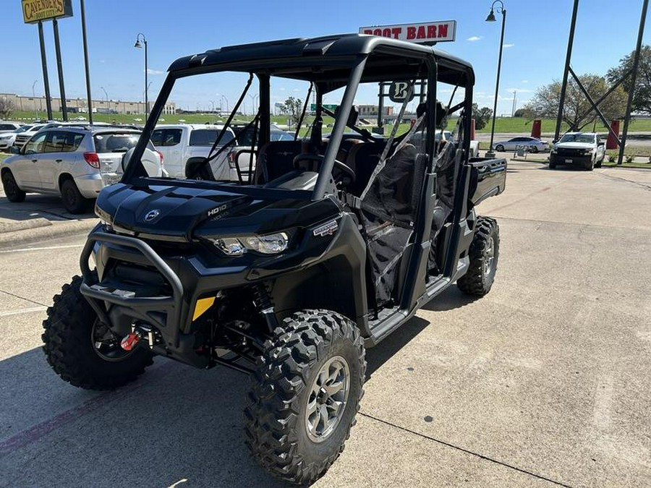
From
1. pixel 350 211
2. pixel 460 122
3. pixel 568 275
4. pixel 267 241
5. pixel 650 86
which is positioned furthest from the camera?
pixel 650 86

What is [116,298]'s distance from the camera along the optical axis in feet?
7.99

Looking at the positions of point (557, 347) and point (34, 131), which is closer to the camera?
point (557, 347)

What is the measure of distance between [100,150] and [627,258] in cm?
908

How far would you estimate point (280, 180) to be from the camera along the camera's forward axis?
2.77 m

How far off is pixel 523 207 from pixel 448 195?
26.8 ft

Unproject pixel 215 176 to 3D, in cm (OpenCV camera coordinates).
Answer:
(-81, -50, 369)

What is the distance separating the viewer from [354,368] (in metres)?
2.71

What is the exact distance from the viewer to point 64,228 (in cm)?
801

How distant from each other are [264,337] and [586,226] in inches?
332

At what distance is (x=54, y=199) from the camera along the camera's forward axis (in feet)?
38.8

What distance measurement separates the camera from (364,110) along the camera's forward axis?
3850mm

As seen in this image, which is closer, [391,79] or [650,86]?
[391,79]

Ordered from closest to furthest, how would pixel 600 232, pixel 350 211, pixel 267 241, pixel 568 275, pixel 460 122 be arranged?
1. pixel 267 241
2. pixel 350 211
3. pixel 460 122
4. pixel 568 275
5. pixel 600 232

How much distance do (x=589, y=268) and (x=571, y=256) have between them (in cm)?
67

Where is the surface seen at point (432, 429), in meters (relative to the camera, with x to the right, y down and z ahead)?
(0.64, 1.11, 2.98)

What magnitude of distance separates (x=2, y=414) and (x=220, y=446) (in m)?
1.44

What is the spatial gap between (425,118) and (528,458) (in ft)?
7.44

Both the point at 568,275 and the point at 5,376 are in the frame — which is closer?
the point at 5,376

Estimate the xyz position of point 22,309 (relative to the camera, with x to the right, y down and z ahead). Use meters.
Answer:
(-2.87, 0.62, 4.72)

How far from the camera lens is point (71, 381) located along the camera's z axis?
3.09 meters

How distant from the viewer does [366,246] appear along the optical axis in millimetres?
2934

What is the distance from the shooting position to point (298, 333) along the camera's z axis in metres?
2.42
